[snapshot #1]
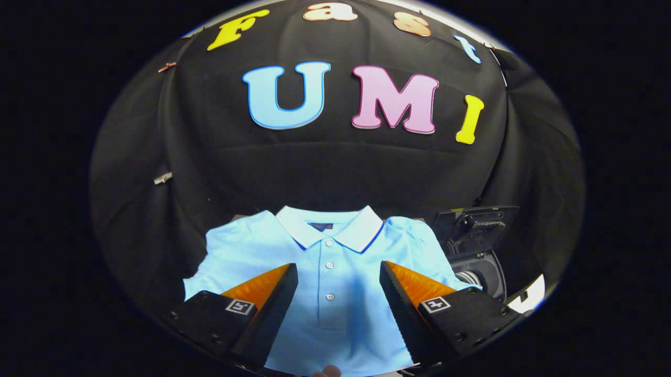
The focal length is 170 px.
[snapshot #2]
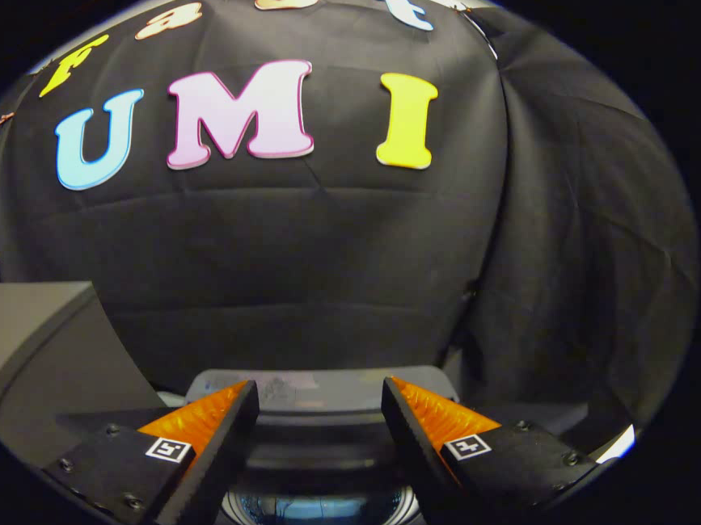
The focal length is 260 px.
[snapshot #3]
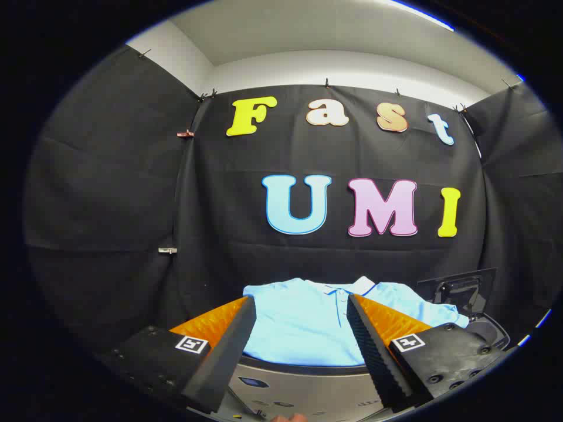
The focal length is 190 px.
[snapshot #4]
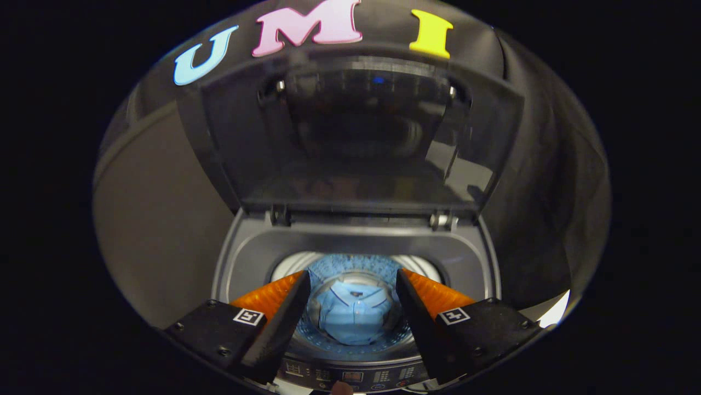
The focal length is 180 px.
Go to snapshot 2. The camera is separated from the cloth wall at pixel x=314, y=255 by 65 centimetres.
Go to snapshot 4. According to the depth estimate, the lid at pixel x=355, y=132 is 16 centimetres from the camera.
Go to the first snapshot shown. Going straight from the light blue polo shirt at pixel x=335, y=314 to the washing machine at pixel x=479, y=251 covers 52 centimetres.
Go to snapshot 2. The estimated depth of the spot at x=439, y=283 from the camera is 78 centimetres.
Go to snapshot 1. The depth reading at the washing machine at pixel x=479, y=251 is 38 centimetres.
